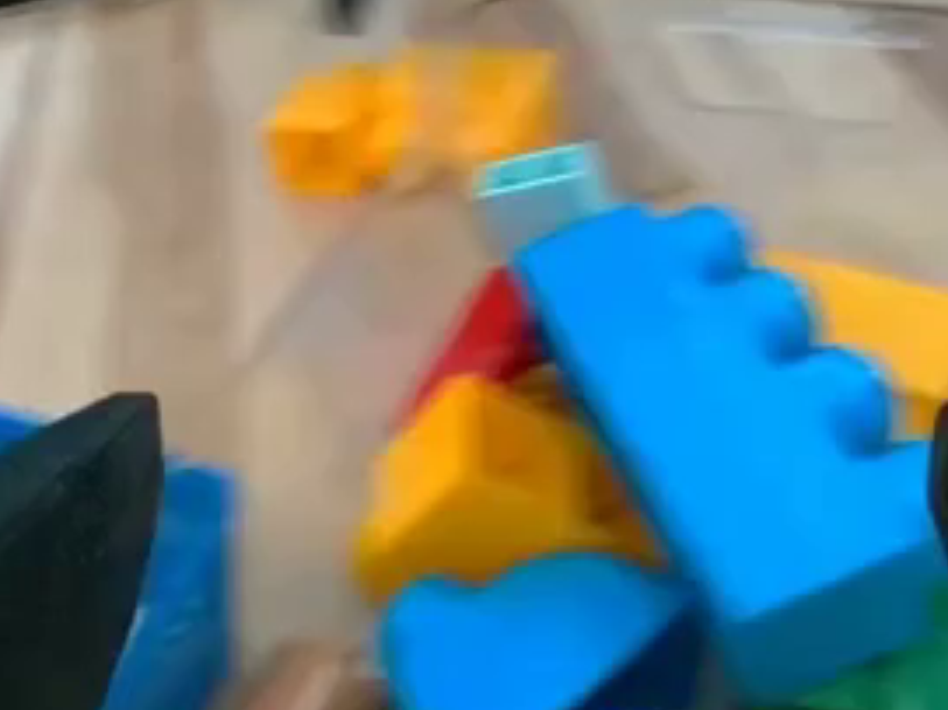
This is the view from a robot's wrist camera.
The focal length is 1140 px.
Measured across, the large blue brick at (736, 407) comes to 5.8 cm.
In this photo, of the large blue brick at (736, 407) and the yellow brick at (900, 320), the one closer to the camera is the large blue brick.
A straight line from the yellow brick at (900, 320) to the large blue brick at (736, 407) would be 7.8 cm long.
